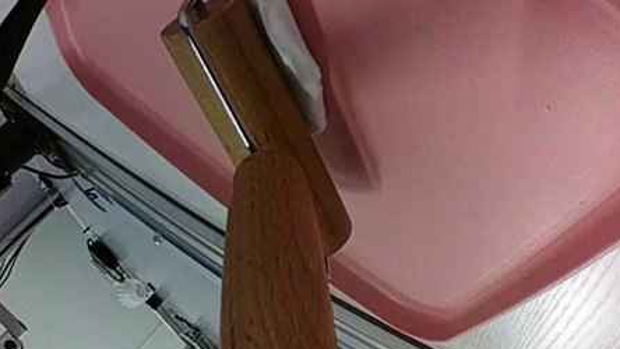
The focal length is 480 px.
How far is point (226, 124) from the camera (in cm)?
14.3
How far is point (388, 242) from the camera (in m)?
0.218
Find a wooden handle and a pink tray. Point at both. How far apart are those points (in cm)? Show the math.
Wooden handle: at (278, 332), depth ~ 9.0 cm
Pink tray: at (517, 120), depth ~ 12.9 cm
Gap in the image plane ~ 7.9 cm
Depth gap = 12.9 - 9.0 = 3.9 cm
Distance = sqrt(gap in the image plane**2 + depth gap**2) = sqrt(7.9**2 + 3.9**2) = 8.8 cm
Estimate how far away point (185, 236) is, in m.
0.416
